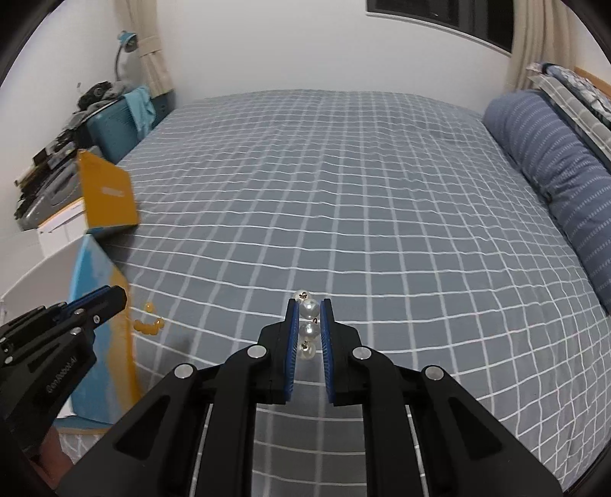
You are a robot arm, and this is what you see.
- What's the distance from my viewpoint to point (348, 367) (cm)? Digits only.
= 7.0
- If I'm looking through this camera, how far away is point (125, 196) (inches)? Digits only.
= 13.5
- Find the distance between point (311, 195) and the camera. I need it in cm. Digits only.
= 42.9
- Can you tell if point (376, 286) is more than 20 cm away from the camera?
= Yes.
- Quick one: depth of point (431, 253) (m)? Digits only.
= 0.322
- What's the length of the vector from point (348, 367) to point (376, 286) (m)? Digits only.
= 0.228
